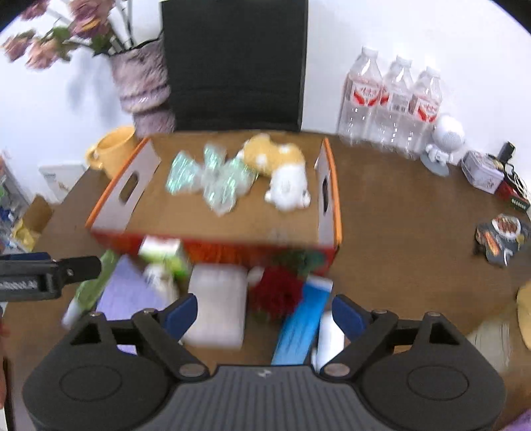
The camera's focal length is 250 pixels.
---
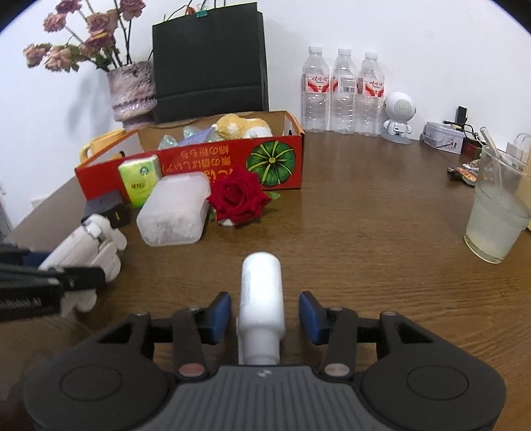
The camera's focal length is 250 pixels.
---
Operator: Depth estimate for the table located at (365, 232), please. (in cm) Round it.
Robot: The camera sees the table located at (365, 232) at a depth of 23 cm.
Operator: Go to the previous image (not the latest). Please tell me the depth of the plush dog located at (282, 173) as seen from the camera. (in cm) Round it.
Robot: The plush dog located at (282, 173) appears at a camera distance of 36 cm.
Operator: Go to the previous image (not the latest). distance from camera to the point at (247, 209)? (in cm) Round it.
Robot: Measured from the camera, the point at (247, 209) is 37 cm away.
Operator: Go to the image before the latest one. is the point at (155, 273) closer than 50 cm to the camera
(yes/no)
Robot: yes
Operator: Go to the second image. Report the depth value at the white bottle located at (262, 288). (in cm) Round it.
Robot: The white bottle located at (262, 288) is at a depth of 13 cm.
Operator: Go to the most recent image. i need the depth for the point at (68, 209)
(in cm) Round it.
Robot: The camera is separated from the point at (68, 209) by 33 cm.
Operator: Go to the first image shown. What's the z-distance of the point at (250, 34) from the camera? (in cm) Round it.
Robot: The image puts the point at (250, 34) at a depth of 29 cm.
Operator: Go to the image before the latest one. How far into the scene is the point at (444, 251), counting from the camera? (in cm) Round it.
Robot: From where the picture was taken, the point at (444, 251) is about 33 cm away.
